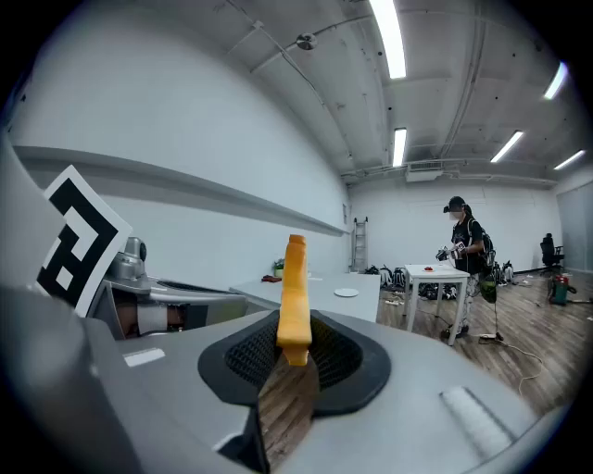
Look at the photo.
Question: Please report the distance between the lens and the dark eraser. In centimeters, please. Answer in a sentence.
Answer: I can't spot any dark eraser.

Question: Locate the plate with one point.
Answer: x=345, y=293

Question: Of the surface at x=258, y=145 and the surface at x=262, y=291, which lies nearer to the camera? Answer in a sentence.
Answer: Looking at the surface at x=258, y=145 and the surface at x=262, y=291, what sits nearer the lens is the surface at x=262, y=291.

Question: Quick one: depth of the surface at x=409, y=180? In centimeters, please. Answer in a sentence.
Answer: Along the camera's viewing axis, the surface at x=409, y=180 is 293.0 centimeters out.

